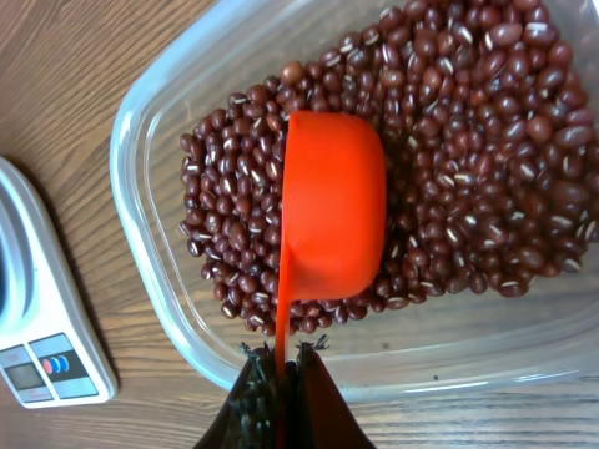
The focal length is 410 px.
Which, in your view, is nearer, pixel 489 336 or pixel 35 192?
pixel 489 336

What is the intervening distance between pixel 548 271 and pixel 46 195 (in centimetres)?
33.1

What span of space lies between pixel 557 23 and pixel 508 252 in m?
0.064

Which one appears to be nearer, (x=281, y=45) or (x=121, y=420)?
(x=281, y=45)

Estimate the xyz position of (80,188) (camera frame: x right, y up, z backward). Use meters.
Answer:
(-0.155, 0.025, -0.284)

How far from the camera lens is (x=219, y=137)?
15.2cm

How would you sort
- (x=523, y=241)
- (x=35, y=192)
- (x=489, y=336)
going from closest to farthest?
(x=523, y=241) → (x=489, y=336) → (x=35, y=192)

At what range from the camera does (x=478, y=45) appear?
0.379 ft

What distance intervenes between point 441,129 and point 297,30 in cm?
5.4

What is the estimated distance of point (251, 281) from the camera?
15.3cm

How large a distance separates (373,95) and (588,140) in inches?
2.42

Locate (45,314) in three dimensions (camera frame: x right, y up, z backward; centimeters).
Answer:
(-19.1, -6.8, -30.2)

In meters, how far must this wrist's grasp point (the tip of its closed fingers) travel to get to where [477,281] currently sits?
0.065

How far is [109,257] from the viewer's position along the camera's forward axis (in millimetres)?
284

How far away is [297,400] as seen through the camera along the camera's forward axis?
7.4cm

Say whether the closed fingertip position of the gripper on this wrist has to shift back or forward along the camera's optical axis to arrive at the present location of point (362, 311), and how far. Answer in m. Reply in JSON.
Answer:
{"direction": "forward", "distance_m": 0.052}

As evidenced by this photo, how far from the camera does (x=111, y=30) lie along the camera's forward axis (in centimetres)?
23.6

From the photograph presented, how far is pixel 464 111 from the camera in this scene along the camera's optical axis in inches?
4.88

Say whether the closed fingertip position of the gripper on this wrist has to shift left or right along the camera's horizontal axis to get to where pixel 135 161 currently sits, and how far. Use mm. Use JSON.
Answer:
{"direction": "left", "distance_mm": 58}

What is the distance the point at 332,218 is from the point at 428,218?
0.145 ft

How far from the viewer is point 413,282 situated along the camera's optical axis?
0.140 meters

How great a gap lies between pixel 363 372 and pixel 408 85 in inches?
5.33

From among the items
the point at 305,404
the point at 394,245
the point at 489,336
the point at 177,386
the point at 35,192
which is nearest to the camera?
the point at 305,404

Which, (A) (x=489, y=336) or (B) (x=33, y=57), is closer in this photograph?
(A) (x=489, y=336)

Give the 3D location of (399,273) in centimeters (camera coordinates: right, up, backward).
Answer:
(3.5, -1.7, -14.1)

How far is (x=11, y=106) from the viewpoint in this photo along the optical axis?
309 mm

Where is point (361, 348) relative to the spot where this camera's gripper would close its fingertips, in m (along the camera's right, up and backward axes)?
(0.031, -0.025, -0.101)
